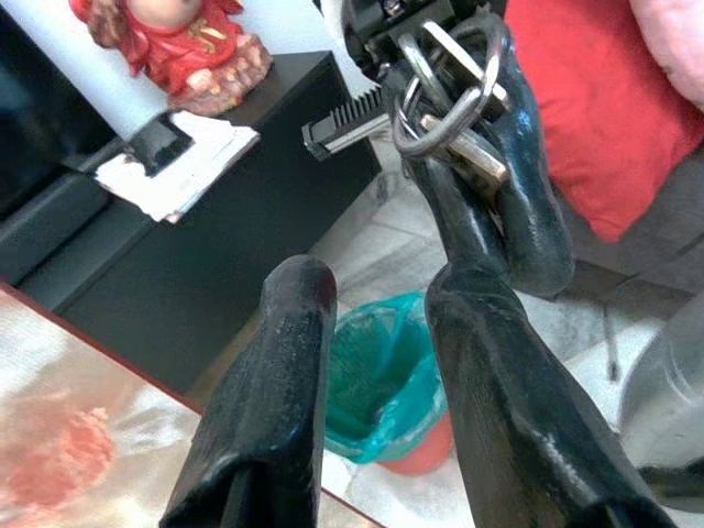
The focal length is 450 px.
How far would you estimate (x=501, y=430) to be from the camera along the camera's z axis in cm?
6.1

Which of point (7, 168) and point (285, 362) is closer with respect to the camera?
point (285, 362)

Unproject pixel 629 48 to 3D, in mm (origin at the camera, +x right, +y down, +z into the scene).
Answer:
(318, -250, 507)

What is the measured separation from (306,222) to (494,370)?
89.3cm

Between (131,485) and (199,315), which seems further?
(199,315)

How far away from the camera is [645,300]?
2.685 ft

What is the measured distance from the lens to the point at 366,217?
134.1 cm

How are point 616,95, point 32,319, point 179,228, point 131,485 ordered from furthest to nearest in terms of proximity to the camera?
point 179,228 > point 616,95 > point 131,485 > point 32,319

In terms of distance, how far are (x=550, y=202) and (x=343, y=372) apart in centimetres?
71.5

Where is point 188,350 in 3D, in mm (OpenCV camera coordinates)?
(-305, 157, 819)

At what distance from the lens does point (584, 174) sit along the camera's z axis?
1.723ft

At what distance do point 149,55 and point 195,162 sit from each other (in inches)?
10.31

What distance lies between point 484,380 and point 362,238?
124.4 cm

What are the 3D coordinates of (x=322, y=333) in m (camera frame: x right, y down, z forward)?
(-0.005, 0.012, 0.076)

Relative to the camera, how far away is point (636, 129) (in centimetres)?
50.2

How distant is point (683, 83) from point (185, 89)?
83.1 centimetres

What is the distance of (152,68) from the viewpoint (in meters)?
0.874

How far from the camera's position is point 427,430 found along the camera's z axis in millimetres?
636

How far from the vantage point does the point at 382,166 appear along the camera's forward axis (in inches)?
43.00

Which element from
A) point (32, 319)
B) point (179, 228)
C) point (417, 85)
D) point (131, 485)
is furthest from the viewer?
point (179, 228)

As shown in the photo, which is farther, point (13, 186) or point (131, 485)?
point (13, 186)

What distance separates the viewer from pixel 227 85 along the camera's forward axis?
0.897m

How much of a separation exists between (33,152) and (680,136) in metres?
1.044
